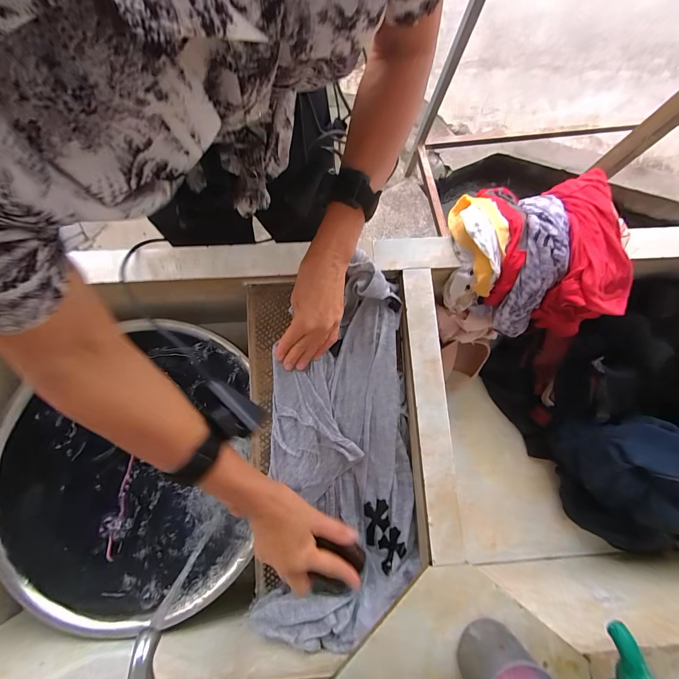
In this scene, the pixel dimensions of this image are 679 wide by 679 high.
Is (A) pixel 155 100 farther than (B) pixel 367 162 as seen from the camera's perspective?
No

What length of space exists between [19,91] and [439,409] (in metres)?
0.408

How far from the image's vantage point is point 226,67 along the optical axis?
0.200 m

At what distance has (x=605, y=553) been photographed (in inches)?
21.80

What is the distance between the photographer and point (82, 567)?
0.417 metres

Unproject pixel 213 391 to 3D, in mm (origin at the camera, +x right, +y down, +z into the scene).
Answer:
(-126, 52, 314)

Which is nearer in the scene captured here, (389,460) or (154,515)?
(389,460)

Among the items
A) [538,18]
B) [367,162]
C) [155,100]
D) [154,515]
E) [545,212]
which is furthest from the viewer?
[538,18]

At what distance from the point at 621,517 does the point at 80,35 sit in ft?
2.483

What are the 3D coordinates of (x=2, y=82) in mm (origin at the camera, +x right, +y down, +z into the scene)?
(-150, -114, 140)

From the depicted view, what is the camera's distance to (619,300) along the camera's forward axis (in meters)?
0.389

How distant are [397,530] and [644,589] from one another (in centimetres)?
39.6

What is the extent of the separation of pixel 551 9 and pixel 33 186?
8.612ft

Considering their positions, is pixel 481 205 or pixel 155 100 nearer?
pixel 155 100

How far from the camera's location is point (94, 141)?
17.8 cm

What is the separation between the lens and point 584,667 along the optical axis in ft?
1.086

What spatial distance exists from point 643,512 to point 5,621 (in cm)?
92.0

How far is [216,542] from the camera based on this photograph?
43.8 cm

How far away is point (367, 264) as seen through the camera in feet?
1.286

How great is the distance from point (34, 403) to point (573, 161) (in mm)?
2179

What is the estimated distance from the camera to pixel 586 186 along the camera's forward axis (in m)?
0.395

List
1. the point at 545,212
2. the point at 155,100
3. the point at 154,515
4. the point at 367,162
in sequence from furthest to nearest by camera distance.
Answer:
the point at 154,515 → the point at 545,212 → the point at 367,162 → the point at 155,100

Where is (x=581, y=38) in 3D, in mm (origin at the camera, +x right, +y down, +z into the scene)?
(1276, -1587, 1656)
